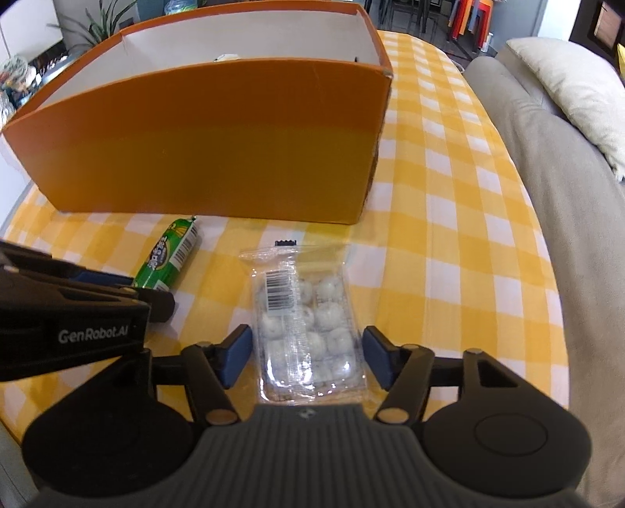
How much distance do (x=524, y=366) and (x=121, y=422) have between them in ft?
0.69

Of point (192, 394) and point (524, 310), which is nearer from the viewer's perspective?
point (192, 394)

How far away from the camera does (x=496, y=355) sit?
0.15 m

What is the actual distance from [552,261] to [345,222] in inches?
12.68

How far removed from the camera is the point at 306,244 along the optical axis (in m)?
0.19

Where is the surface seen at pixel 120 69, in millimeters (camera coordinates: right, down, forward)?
(-234, -241, 246)

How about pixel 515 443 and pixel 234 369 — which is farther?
pixel 234 369

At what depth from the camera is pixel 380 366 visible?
0.11 metres

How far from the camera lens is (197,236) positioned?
19.3 cm

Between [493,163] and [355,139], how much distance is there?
20.4 centimetres

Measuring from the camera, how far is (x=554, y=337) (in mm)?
155

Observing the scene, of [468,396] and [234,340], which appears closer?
[468,396]

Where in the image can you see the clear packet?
(309, 332)

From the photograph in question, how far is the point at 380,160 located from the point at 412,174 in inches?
1.19

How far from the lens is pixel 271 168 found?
0.16 m

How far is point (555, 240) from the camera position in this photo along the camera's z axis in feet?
0.97

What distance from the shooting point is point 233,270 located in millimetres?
181

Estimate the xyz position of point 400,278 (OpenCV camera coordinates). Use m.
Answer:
(0.058, 0.009, 0.178)
